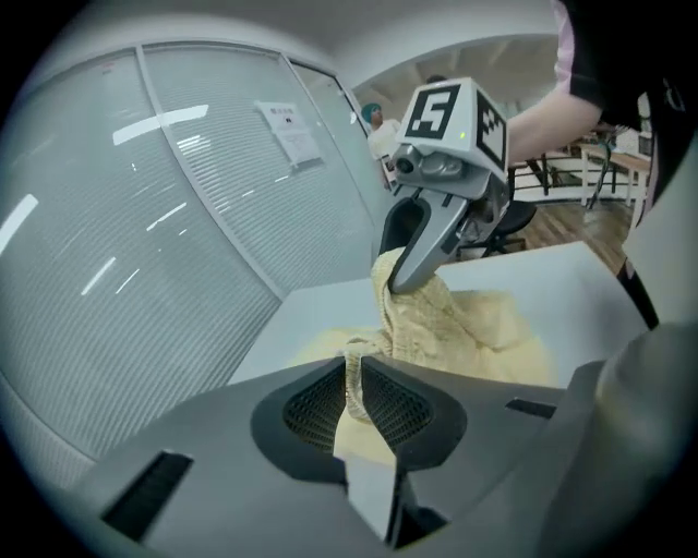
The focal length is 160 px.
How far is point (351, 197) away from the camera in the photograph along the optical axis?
1.230 m

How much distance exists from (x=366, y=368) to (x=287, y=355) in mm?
387

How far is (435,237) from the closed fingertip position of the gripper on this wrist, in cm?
10.7

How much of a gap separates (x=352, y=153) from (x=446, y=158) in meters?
1.710

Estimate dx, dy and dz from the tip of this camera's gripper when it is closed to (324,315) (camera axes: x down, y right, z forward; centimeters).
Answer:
(5.4, -8.1, 35.8)

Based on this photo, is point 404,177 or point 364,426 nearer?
point 404,177

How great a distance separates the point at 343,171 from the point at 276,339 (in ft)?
4.094

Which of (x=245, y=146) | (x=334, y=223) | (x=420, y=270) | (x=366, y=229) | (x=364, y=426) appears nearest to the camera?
(x=420, y=270)

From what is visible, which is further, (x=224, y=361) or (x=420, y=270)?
(x=224, y=361)

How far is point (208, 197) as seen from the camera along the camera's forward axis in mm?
481

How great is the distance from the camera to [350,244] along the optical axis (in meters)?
1.179

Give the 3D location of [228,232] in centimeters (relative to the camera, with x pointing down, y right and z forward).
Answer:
(-17.9, -46.9, 54.3)

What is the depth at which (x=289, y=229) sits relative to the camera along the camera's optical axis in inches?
30.83

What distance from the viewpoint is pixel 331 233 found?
1020mm

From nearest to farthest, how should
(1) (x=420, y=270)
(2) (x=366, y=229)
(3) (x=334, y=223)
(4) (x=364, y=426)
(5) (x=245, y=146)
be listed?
(1) (x=420, y=270)
(4) (x=364, y=426)
(5) (x=245, y=146)
(3) (x=334, y=223)
(2) (x=366, y=229)

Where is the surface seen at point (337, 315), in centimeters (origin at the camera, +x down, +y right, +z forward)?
(10.2, -3.3, 44.5)

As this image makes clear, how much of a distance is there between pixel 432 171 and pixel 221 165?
2.679ft

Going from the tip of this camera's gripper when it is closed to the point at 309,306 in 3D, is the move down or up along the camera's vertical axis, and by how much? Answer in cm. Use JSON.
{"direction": "down", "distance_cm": 4.2}

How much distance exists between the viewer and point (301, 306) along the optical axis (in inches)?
22.29

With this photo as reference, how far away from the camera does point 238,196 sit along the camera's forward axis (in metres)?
0.577

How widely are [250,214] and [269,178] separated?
22.9cm

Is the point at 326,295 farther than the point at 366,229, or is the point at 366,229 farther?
the point at 366,229

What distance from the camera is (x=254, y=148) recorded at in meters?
0.613

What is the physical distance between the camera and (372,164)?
1.703m

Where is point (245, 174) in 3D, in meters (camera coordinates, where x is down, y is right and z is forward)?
(-0.467, -0.465, 0.595)

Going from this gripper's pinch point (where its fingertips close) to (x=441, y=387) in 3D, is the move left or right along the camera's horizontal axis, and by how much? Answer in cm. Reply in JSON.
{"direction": "right", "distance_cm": 2.9}

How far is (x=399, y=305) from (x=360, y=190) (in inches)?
56.84
